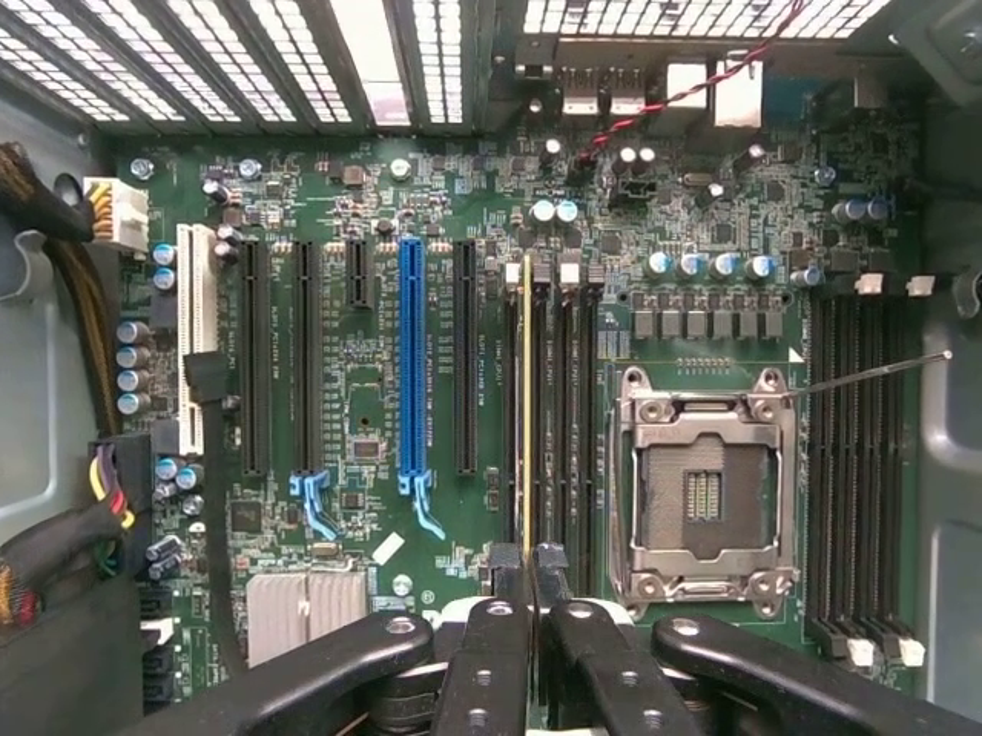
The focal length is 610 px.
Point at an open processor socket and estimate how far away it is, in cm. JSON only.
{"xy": [706, 491], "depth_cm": 24.3}
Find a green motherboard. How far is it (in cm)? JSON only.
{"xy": [369, 416], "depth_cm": 24.0}
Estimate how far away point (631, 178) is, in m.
0.239
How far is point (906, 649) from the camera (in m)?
0.232
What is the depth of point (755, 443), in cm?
24.1
